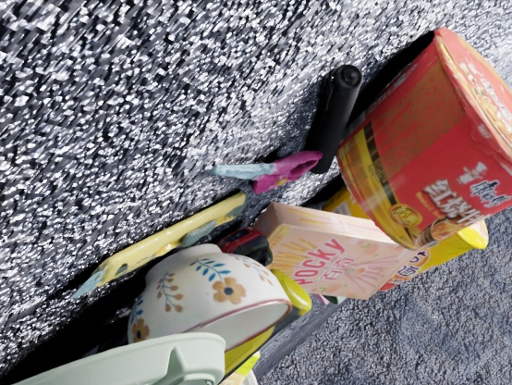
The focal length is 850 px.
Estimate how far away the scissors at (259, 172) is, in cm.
53.3
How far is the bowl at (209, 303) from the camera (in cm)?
57.6
